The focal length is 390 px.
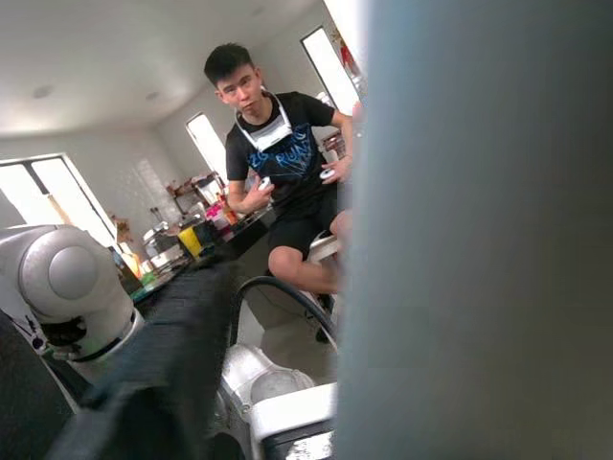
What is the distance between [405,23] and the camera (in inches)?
1.94

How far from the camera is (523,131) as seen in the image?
1.79 inches

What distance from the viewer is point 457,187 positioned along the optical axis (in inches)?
2.02

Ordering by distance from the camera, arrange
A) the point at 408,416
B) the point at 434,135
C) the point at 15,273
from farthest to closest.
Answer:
1. the point at 15,273
2. the point at 408,416
3. the point at 434,135

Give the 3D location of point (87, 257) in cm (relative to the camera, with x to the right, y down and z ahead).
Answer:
(-15.3, 2.3, 26.8)

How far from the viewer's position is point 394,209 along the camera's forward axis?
58 mm

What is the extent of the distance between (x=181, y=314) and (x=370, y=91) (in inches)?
2.05

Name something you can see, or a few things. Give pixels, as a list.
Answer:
- seated person [279, 183]

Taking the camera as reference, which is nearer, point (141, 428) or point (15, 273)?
point (141, 428)

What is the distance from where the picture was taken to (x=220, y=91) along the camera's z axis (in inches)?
48.91

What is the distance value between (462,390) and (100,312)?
0.274 m

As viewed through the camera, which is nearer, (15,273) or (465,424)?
(465,424)

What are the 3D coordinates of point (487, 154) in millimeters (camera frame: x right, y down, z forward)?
(22, -8, 46)

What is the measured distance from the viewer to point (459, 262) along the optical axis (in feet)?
0.198

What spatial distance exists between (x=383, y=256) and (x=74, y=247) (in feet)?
0.871

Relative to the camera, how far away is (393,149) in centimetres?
5.1

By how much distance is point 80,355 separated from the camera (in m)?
0.267
